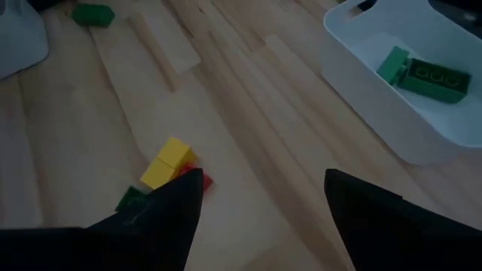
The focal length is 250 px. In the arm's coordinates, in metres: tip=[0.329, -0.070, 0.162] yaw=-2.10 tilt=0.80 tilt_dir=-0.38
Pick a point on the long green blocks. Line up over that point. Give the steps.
Long green blocks: at (422, 75)
Spot straight below the gripper: (277, 220)
Offset right in the image ≈ 0.178 m
Offset up in the image ≈ 0.157 m
Image right, in the arm's axes = (cos(yaw), sin(yaw)) = (cos(-2.10), sin(-2.10)) = (-0.505, -0.863)
Image up, in the arm's axes = (-sin(yaw), cos(yaw)) = (0.863, -0.505)
Move = offset right × image right + offset up × image up = 0.178 × (-0.505, -0.863) + 0.157 × (0.863, -0.505) = (0.046, -0.233) m
Target = tip + move = (0.329, -0.070) + (0.046, -0.233) = (0.375, -0.303) m
Distance to move = √(0.046² + (-0.233)²) = 0.237 m
Lined up before moving (within 0.02 m)? 0.237 ≥ 0.02, so no
